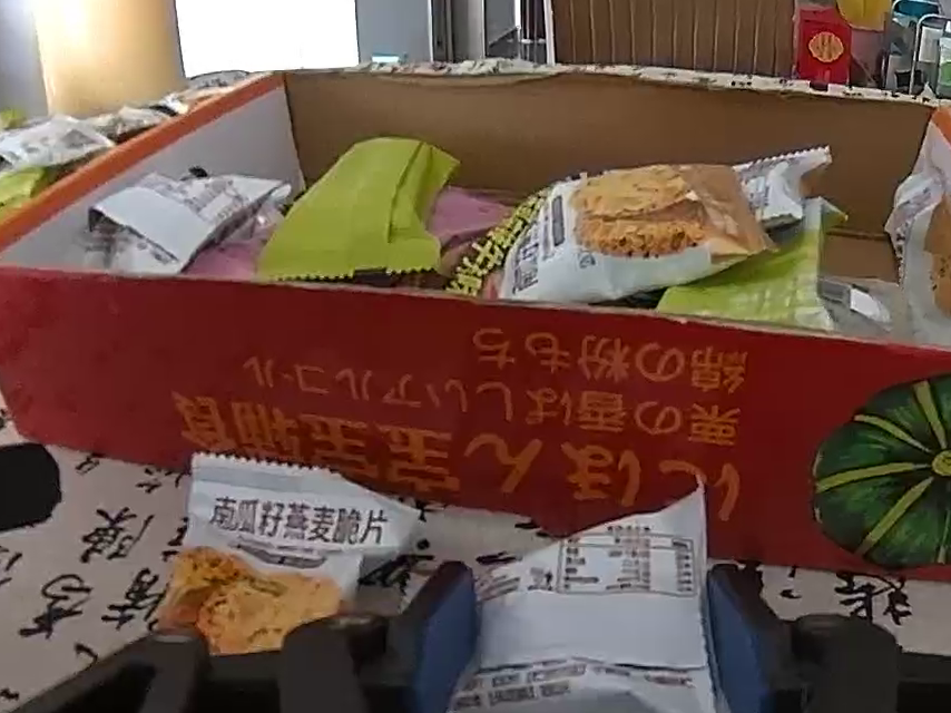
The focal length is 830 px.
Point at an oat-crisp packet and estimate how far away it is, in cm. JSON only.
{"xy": [639, 230], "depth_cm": 22.4}
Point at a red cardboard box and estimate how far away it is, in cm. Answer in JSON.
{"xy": [831, 450], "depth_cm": 17.9}
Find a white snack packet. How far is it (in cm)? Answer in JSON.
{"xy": [45, 144], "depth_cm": 44.4}
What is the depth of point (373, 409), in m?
0.20
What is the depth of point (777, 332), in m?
0.17
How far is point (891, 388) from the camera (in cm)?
16.6
